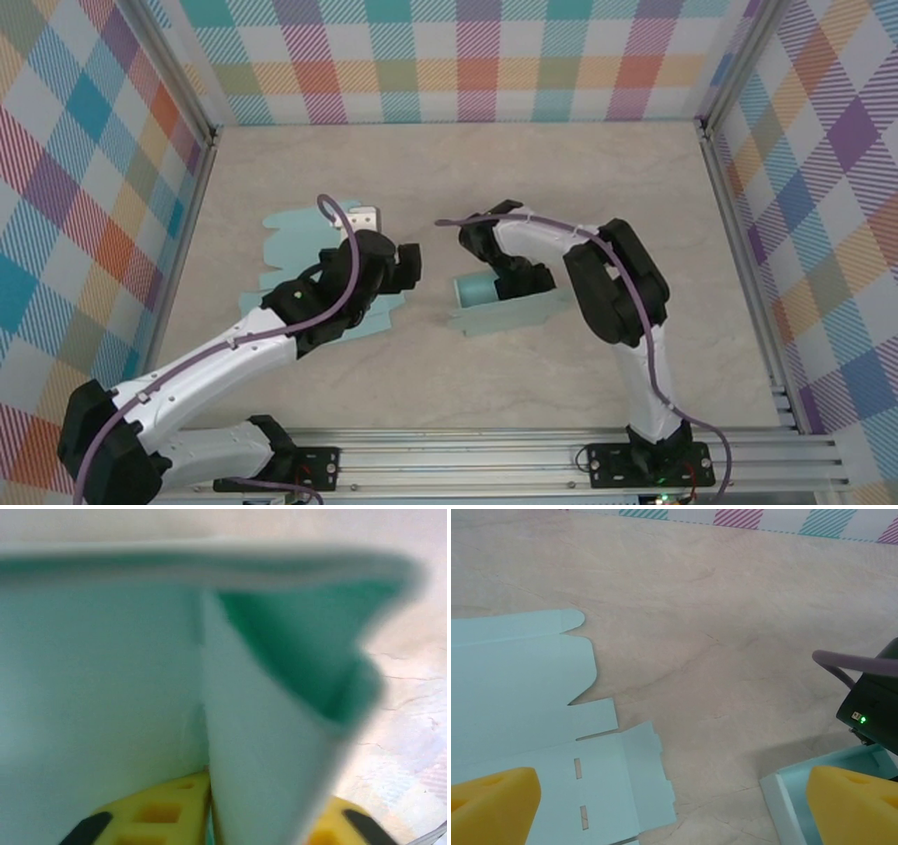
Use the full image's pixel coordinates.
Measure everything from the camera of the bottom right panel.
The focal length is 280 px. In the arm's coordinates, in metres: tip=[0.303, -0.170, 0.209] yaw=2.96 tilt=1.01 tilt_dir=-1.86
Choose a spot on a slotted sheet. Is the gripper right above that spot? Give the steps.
Slotted sheet: at (521, 698)
Spot straight below the gripper: (638, 822)
Error right in the picture ≈ -0.133 m
Error up in the picture ≈ 0.119 m
Picture right, in the arm's axes = (cos(yaw), sin(yaw)) = (cos(2.96), sin(2.96)) = (-0.984, 0.181)
Picture up, in the arm's axes = (-sin(yaw), cos(yaw)) = (-0.181, -0.984)
Move = error right × picture right + error up × picture up = -0.133 × (-0.984, 0.181) + 0.119 × (-0.181, -0.984) = (0.109, -0.141) m
Goal = tip + move = (0.303, -0.170) + (0.109, -0.141) = (0.412, -0.311) m
Distance to move = √(0.109² + (-0.141)²) = 0.178 m
Lined up (within 0.02 m)? 0.178 ≥ 0.02, so no
